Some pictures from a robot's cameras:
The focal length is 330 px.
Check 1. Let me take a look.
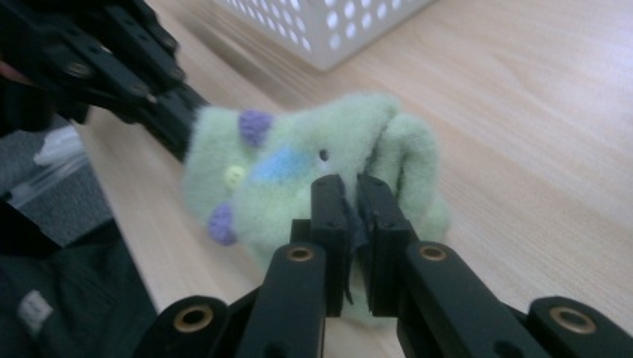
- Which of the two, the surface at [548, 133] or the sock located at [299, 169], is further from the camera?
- the surface at [548, 133]
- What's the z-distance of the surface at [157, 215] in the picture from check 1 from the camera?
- 0.198 m
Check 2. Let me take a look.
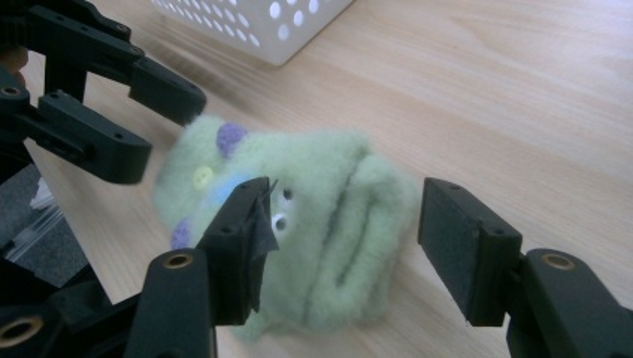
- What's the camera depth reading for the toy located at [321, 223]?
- 0.120 m
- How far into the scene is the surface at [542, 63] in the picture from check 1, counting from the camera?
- 0.210 m
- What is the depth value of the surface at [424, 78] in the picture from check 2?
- 0.189 m
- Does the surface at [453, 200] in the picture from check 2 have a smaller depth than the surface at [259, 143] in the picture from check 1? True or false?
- true
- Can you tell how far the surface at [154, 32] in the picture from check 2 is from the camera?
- 0.313 m
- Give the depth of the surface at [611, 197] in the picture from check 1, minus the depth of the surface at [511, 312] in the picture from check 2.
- 0.085 m
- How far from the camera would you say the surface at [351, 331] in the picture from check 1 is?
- 0.143 m
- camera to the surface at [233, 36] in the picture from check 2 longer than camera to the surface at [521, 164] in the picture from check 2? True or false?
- true
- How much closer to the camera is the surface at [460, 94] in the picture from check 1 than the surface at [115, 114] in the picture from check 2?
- 0.052 m
